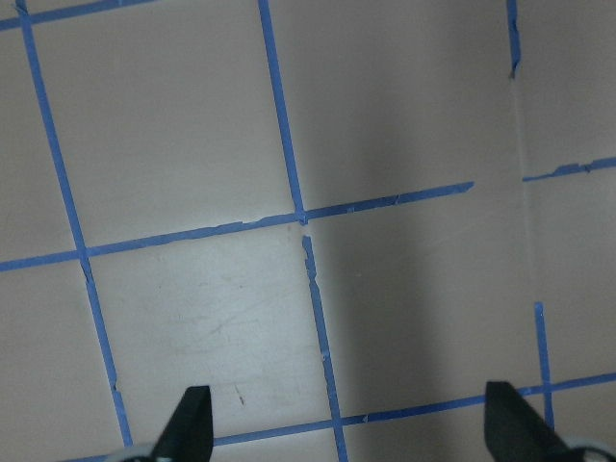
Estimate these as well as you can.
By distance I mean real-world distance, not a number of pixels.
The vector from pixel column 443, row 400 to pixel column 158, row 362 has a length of 328 millimeters.
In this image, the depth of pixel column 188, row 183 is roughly 474 millimeters.
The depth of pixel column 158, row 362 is 510 millimeters.
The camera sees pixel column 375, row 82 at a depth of 456 millimeters.
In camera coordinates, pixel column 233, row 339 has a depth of 505 millimeters.
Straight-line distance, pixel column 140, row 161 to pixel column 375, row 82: 257 millimeters.
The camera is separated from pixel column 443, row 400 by 518 millimeters.
